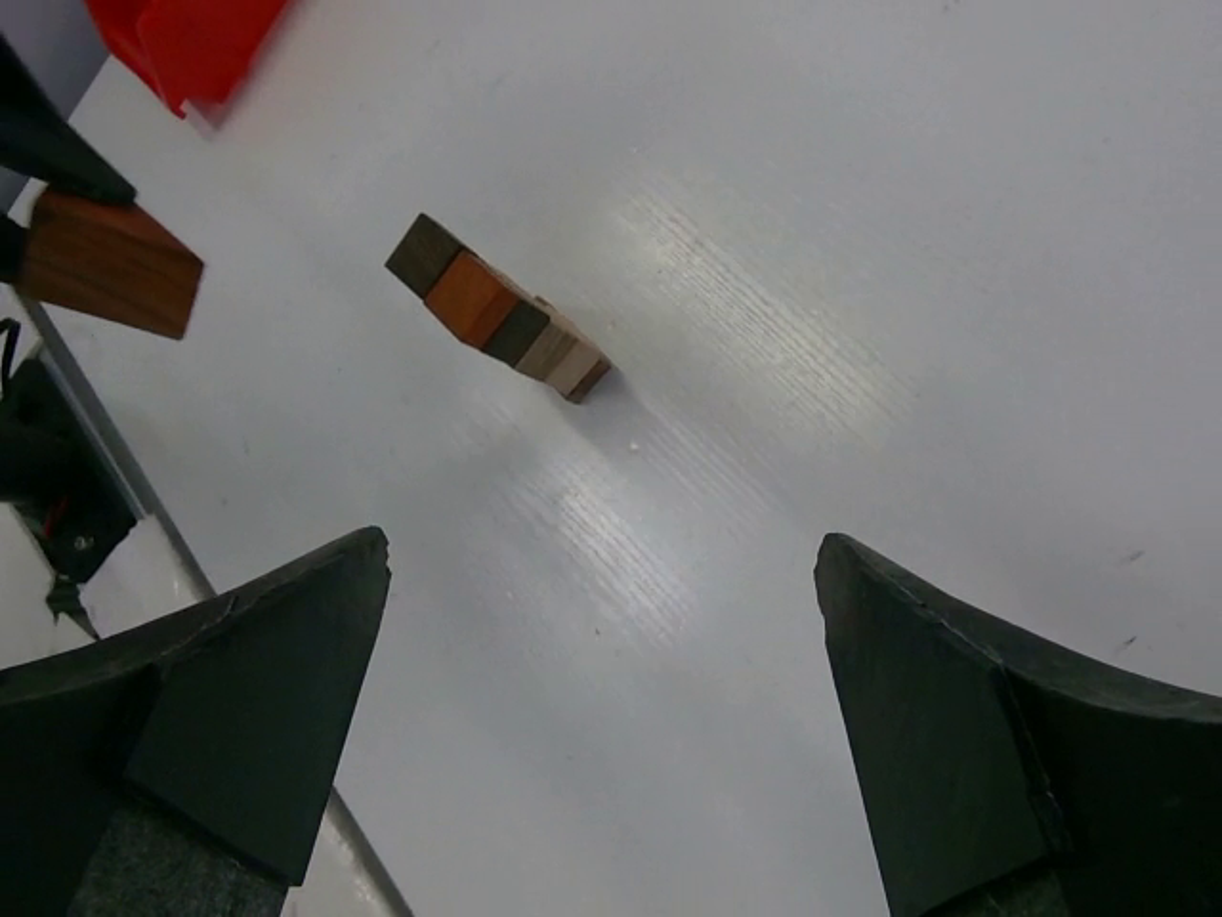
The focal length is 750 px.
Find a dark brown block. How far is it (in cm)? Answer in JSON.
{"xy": [107, 262], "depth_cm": 20.9}
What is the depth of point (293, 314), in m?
0.516
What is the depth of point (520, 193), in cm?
45.5
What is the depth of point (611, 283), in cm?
42.3
